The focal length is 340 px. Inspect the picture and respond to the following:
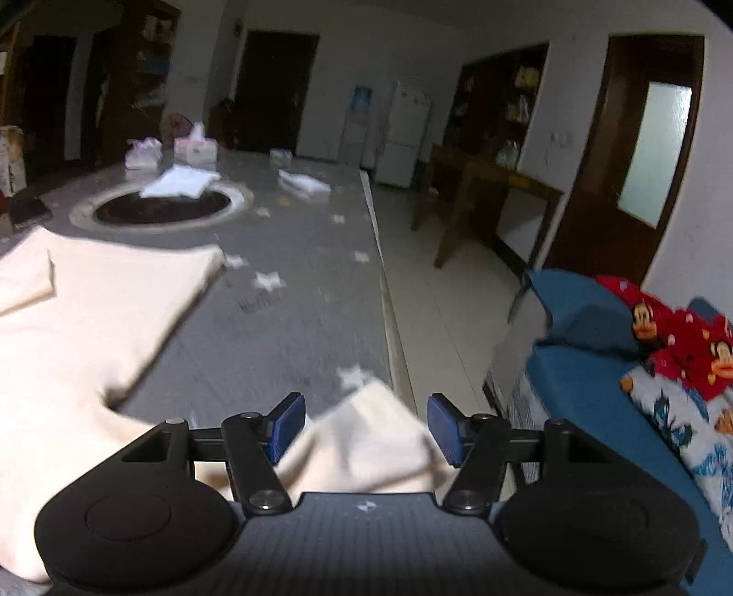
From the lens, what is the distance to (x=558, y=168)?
1979mm

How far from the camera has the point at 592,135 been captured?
5.226 feet

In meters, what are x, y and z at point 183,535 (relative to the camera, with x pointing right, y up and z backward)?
(-0.030, -0.035, -0.041)

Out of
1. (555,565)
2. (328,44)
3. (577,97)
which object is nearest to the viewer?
(555,565)

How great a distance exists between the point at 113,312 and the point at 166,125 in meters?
4.320

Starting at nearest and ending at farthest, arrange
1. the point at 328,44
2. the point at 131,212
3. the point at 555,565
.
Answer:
the point at 555,565, the point at 131,212, the point at 328,44

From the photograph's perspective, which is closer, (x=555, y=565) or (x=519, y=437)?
(x=555, y=565)

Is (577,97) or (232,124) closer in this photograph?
(577,97)

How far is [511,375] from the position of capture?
1045 millimetres

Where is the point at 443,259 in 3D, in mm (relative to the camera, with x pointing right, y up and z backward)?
(517, 388, -2224)

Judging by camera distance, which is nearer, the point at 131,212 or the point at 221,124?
the point at 131,212

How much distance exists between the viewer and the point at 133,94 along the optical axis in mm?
2404

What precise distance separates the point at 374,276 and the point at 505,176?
1.935 meters

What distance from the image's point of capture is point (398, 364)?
244 mm

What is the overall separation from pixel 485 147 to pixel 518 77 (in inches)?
39.48

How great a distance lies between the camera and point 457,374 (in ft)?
4.351

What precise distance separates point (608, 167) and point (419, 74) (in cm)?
331.5

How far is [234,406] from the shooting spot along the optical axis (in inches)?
6.99

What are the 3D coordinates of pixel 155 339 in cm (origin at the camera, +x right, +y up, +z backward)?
(-14.0, -1.5, -19.4)

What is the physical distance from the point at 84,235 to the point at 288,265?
0.917 feet

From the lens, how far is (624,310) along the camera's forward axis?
87.5cm

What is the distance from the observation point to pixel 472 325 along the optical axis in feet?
5.546

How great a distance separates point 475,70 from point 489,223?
2428 mm
